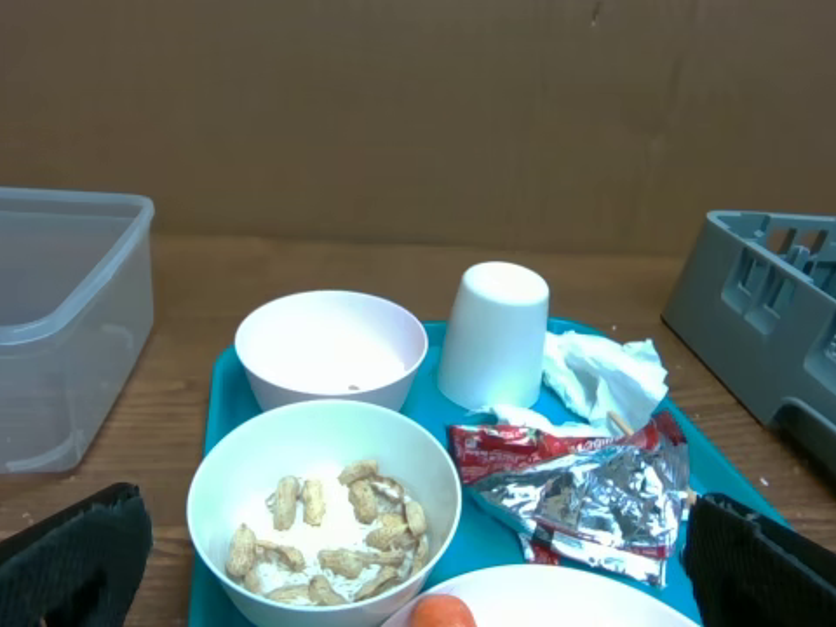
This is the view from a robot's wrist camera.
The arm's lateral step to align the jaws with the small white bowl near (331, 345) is 6 cm left.
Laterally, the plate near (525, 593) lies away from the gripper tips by 5 cm right.
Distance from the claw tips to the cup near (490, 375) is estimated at 27 cm.
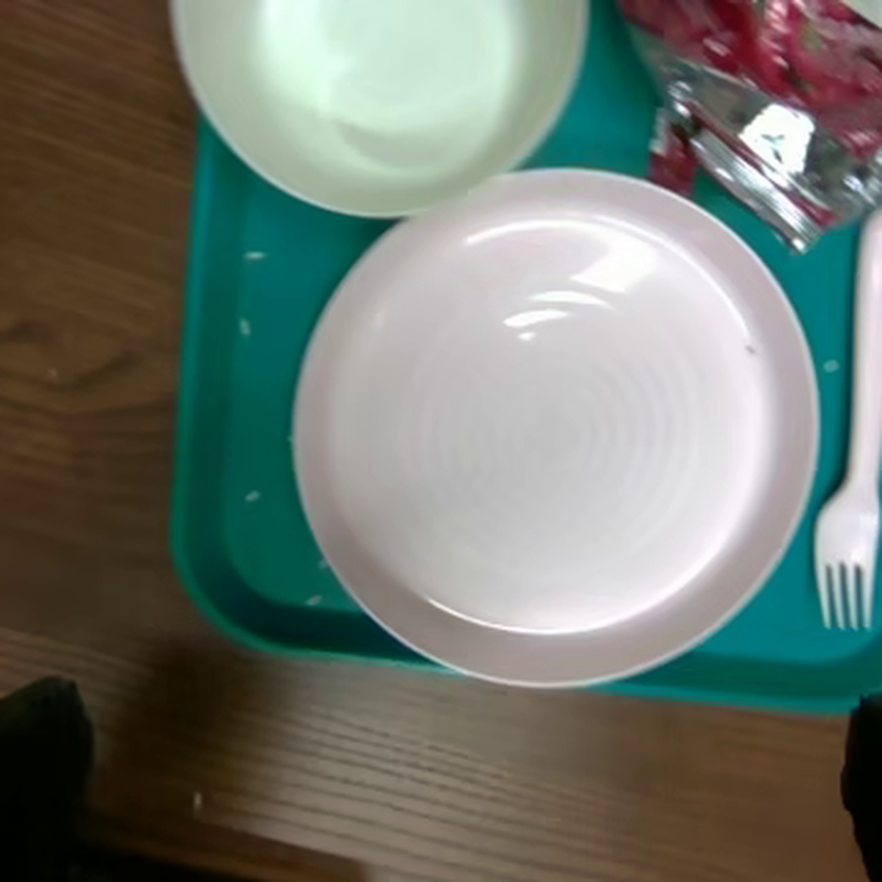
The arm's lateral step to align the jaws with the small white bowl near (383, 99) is 3 cm left.
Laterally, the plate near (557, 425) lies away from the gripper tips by 3 cm right.
